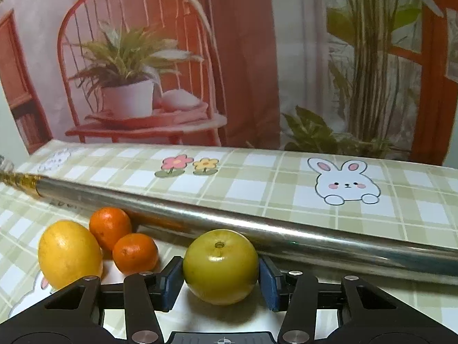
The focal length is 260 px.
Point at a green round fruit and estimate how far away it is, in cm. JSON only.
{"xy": [220, 261], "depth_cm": 12.5}
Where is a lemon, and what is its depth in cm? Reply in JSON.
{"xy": [69, 252], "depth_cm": 15.6}
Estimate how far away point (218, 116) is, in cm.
51.5
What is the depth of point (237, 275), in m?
0.124
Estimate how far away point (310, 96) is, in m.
0.434
